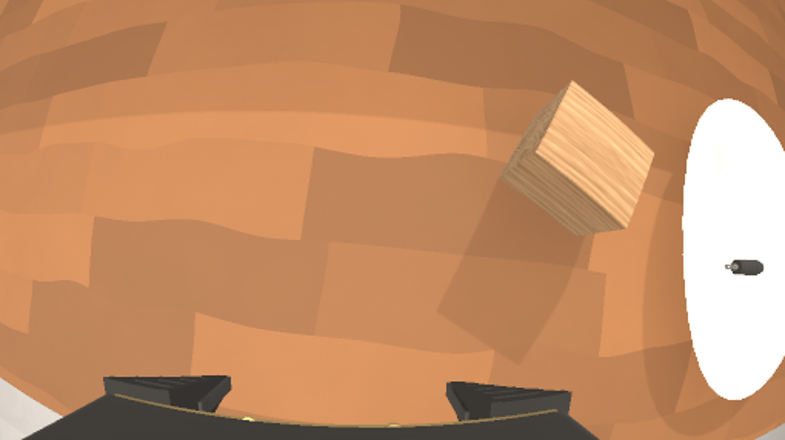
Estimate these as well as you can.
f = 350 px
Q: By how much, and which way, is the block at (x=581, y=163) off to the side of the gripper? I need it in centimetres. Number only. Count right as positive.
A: +8.9
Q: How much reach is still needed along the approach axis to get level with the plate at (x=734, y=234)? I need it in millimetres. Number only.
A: 17
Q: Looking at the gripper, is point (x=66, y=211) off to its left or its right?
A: left
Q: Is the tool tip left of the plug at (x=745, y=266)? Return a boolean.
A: True
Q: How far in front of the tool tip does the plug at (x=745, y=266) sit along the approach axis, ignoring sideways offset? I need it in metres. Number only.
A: 0.007
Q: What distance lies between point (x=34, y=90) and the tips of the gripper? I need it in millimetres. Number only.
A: 302
